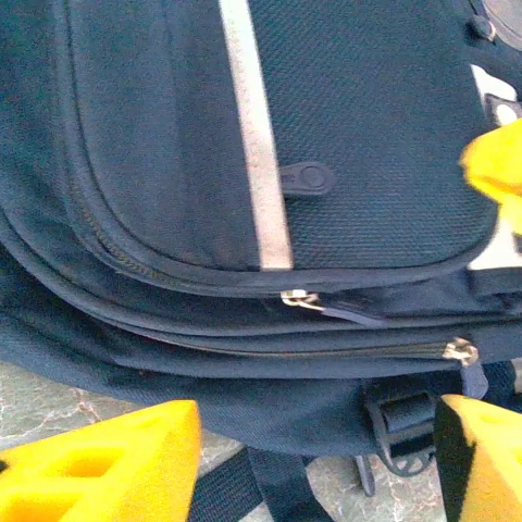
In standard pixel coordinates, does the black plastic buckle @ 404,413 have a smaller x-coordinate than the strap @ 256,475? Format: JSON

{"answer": "no"}

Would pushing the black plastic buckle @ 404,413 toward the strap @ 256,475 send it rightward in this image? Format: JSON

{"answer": "no"}

